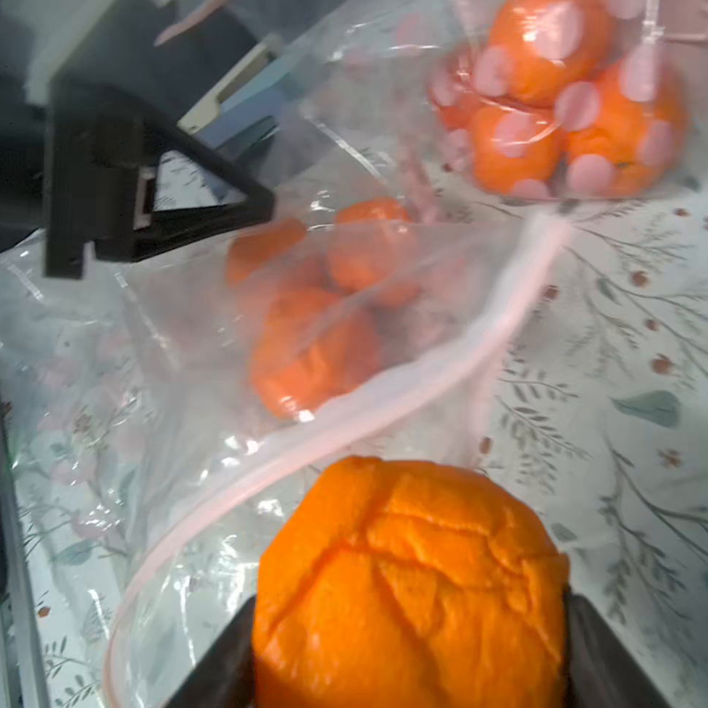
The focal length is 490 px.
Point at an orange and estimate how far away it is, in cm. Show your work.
Pixel: (407, 639)
Opposite edges: (253, 623), (564, 623)
Size in the image = 564 - 253 = 311 px
True size ≈ 4.9 cm
Distance from the camera = focal length × true size / size in the image = 490 × 4.9 / 311 = 7.7 cm
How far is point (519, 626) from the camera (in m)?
0.076
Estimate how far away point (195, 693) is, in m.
0.069
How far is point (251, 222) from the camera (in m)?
0.261
